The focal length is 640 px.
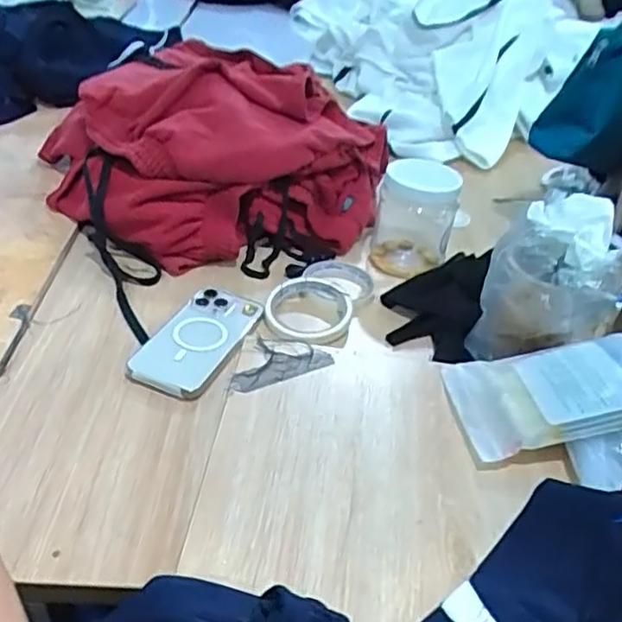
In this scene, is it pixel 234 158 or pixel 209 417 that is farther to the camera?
pixel 234 158

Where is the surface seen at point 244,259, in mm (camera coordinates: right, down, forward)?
(-80, -62, 781)

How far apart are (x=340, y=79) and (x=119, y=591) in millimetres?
1101

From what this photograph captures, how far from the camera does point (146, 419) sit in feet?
1.890

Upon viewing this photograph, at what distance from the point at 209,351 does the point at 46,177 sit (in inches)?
17.06

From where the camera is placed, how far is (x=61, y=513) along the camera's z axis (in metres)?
0.487

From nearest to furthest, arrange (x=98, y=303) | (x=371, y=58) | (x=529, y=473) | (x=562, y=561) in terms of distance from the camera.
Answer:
(x=562, y=561), (x=529, y=473), (x=98, y=303), (x=371, y=58)

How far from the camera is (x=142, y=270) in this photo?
0.757 m

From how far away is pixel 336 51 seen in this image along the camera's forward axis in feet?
4.398

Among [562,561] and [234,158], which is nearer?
[562,561]

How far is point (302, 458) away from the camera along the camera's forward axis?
0.497 meters

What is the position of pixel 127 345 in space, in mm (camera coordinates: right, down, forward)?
(-183, 34, 643)

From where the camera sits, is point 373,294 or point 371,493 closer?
point 371,493

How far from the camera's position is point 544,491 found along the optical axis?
0.440 metres

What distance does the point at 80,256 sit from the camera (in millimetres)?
754

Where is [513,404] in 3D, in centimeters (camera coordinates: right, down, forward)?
(16.6, 7.7, 52.9)

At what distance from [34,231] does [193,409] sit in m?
0.350

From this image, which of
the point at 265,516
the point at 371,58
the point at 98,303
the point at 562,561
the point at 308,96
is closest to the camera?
the point at 562,561

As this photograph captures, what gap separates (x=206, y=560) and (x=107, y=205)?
0.468 m

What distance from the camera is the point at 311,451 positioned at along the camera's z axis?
0.501 metres

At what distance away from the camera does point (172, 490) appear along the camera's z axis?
511 mm

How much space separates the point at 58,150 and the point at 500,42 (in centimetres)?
88.6

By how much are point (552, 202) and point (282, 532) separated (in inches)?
14.11
